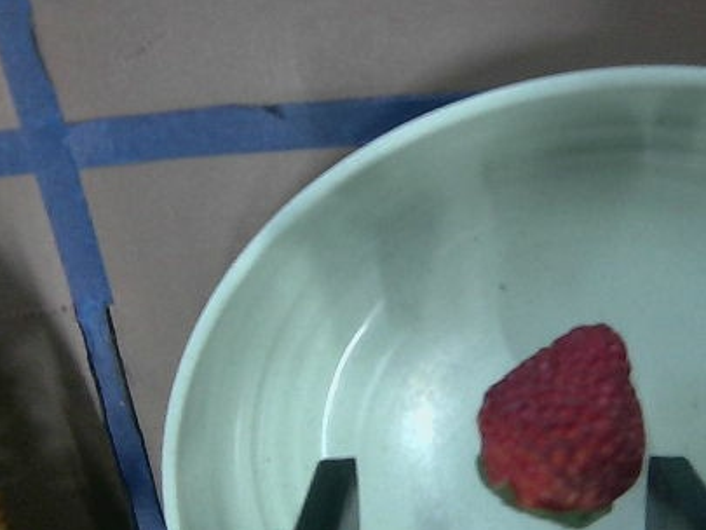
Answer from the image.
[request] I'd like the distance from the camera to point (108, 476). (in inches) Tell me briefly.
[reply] The depth of point (108, 476) is 8.5 in.
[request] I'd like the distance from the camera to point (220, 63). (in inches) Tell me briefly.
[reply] The depth of point (220, 63) is 6.8 in.
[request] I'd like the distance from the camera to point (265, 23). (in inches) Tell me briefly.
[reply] The depth of point (265, 23) is 6.6 in.
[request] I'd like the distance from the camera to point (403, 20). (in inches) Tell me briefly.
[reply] The depth of point (403, 20) is 6.4 in.
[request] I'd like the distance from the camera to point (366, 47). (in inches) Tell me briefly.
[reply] The depth of point (366, 47) is 6.5 in.
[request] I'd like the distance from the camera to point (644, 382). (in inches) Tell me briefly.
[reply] The depth of point (644, 382) is 7.0 in.
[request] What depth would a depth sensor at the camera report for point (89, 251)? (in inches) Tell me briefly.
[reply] Point (89, 251) is at a depth of 7.6 in.
